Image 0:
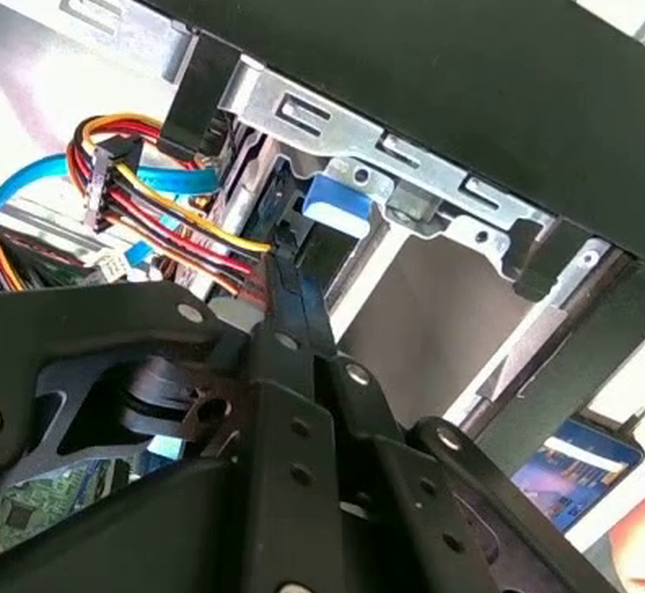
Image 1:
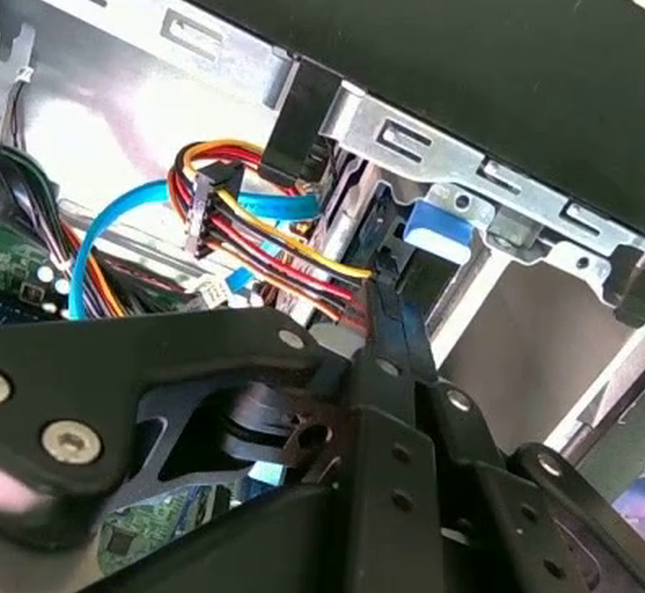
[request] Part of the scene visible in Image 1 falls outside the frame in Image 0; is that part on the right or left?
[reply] left
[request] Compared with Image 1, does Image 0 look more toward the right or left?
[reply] right
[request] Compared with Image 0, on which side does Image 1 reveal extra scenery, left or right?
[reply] left
